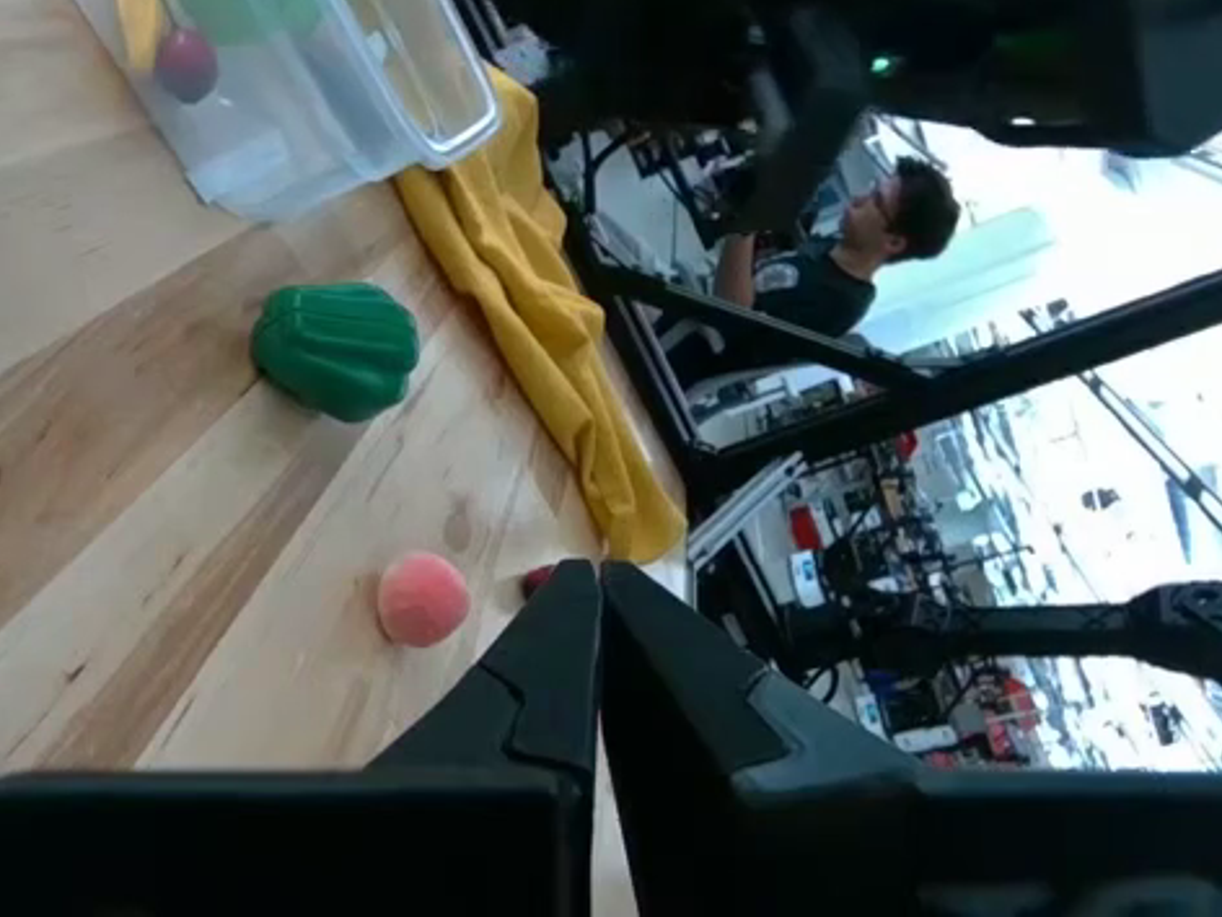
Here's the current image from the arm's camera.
Estimate the red ball at 420,591's real width, not how big it looks in the image.
around 3cm
Give the 3D distance separating the red ball at 420,591 and the yellow cloth at 485,213.
around 28cm
Depth-wise, which is further back, the yellow cloth or the red ball at 420,591?
the yellow cloth
